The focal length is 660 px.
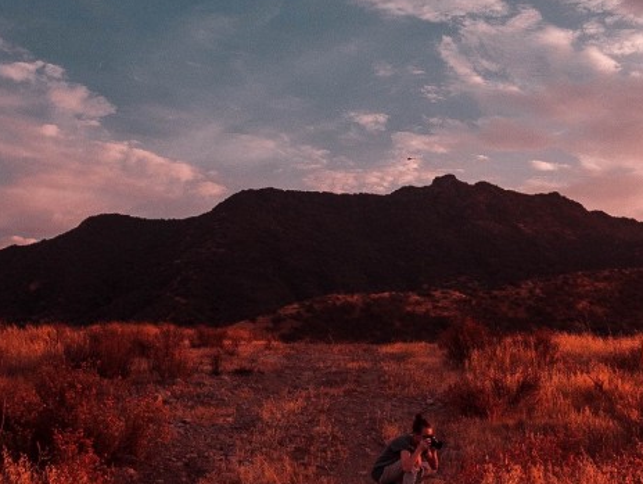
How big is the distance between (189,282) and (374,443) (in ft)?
186

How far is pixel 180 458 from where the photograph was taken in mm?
8607

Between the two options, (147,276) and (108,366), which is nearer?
(108,366)

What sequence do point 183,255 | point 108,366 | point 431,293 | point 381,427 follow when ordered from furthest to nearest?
point 183,255 > point 431,293 > point 108,366 > point 381,427

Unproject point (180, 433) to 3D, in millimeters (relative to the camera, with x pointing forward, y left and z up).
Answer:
(9676, 1992, -2769)

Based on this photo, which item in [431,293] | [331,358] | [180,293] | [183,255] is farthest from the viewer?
[183,255]

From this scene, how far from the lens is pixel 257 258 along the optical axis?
2928 inches

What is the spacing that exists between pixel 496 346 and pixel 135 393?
825 cm

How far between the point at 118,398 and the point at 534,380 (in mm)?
7190

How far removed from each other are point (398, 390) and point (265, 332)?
2042cm

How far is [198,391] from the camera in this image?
12.8 metres

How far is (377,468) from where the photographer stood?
302 inches

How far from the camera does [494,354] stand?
14836 mm

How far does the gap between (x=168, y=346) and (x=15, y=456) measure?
7.36m

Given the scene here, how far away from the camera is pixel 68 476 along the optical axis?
21.0ft

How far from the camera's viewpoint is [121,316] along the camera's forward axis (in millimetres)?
60177

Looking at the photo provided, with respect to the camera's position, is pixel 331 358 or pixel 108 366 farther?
pixel 331 358

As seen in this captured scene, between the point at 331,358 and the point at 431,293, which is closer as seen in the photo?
the point at 331,358

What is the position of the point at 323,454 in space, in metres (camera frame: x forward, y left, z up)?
(9.04, -0.04, -2.94)

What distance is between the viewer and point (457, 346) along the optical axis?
16.8m

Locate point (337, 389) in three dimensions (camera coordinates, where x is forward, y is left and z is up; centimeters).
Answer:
(1386, -36, -313)

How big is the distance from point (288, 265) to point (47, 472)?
69638 millimetres

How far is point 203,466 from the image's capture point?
8.36 meters
